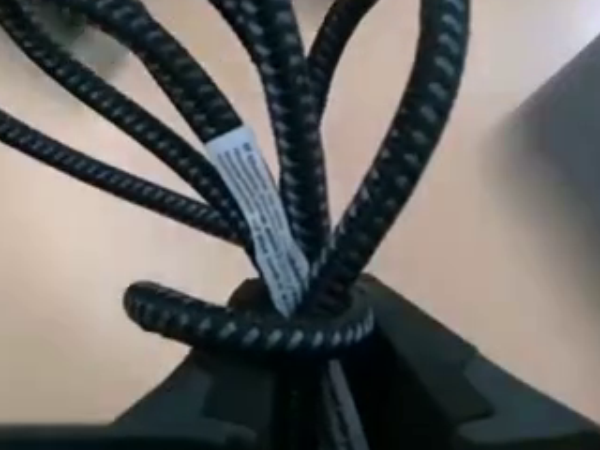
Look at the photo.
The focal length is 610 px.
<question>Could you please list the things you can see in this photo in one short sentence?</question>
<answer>A looped black cord with grey flecks, a white printed label, dark gripper fingers, a pale tan surface and a dark grey object at the right edge.</answer>
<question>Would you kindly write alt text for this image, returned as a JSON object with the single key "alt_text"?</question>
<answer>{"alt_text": "Dark gripper fingers at a bundle of black, grey-flecked cord with a white printed label, above a pale tan surface."}</answer>
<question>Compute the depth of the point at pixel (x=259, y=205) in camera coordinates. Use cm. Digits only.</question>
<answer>8.3</answer>
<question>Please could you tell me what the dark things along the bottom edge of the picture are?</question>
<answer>The gripper's fingers</answer>
